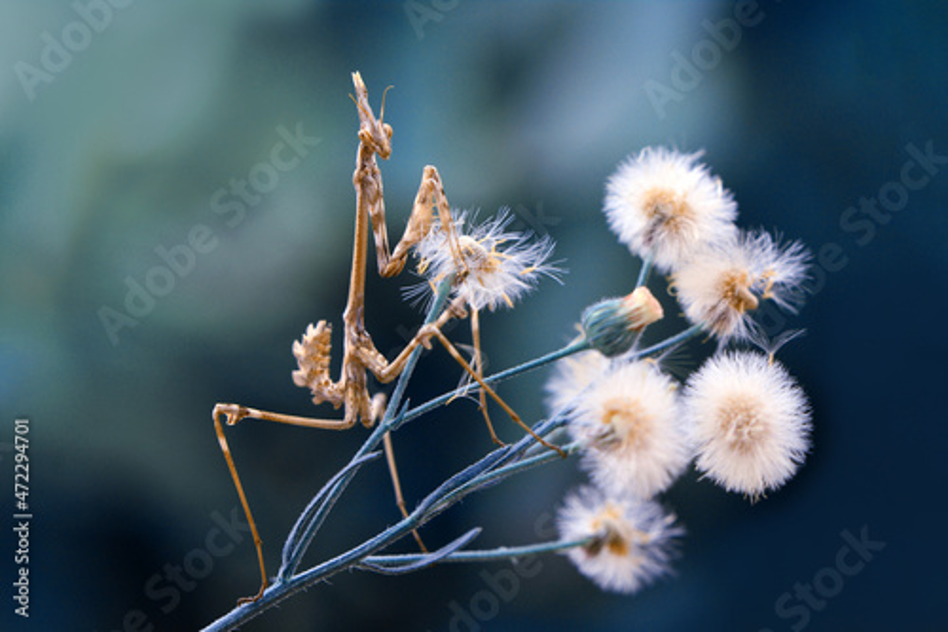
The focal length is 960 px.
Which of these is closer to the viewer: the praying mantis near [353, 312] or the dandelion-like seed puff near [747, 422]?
The dandelion-like seed puff
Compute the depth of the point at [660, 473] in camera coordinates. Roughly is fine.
9 centimeters
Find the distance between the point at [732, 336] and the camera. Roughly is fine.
10 centimeters
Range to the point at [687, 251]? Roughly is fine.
10 centimeters
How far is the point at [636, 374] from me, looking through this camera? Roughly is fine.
9 centimeters
